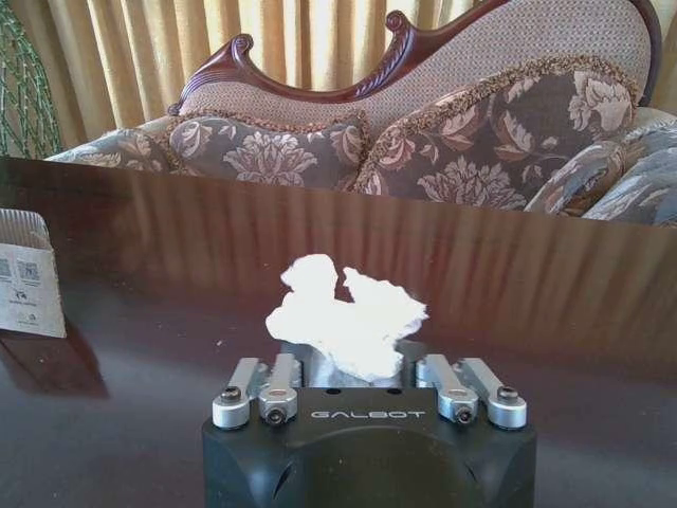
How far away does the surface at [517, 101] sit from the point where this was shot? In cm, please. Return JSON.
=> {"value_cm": 114.6}
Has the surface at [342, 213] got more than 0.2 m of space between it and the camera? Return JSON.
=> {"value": true}
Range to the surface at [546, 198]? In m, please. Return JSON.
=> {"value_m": 0.933}
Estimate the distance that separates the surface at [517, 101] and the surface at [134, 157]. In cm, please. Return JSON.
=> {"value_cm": 118.6}
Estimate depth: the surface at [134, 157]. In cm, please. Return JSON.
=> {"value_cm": 134.6}
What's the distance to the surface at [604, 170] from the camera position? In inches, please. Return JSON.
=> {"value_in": 33.2}
